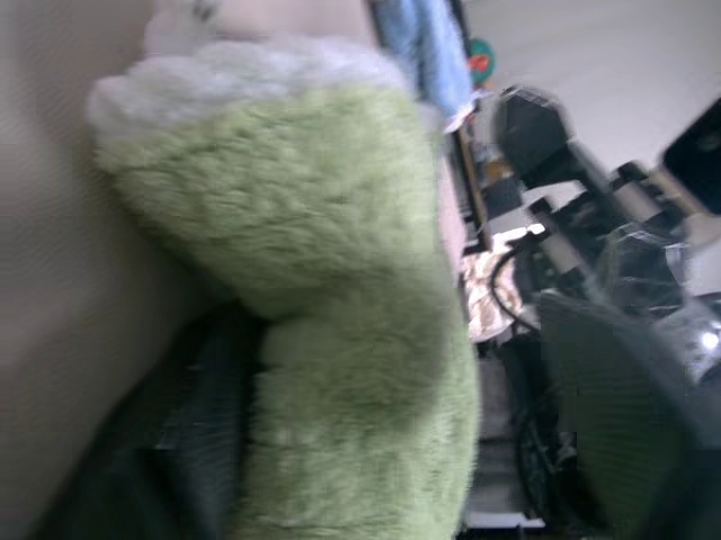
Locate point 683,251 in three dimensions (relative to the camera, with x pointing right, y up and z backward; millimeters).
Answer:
(129, 9, -176)

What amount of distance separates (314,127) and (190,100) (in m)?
0.017

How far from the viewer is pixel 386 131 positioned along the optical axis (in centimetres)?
7.0

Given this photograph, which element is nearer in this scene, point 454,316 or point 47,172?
point 47,172

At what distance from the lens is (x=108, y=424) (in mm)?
61

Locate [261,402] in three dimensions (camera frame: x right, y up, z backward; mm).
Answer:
(-16, -21, -72)

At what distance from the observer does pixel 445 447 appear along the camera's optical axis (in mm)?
79

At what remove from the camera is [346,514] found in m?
0.068

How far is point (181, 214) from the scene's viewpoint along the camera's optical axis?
2.60 inches

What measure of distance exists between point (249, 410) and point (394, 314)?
29mm

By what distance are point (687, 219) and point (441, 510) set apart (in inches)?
6.64

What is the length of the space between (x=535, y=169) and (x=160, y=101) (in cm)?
16.6

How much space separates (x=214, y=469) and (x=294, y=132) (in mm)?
50

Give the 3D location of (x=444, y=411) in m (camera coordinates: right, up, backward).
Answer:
(0.015, -0.024, -0.078)

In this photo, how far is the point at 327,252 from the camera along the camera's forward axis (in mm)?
72

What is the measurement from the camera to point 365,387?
0.076 metres

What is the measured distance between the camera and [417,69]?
1.116 ft

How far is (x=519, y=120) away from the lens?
0.548 feet

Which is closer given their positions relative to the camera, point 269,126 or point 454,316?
point 269,126

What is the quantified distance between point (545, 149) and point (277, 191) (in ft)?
0.497
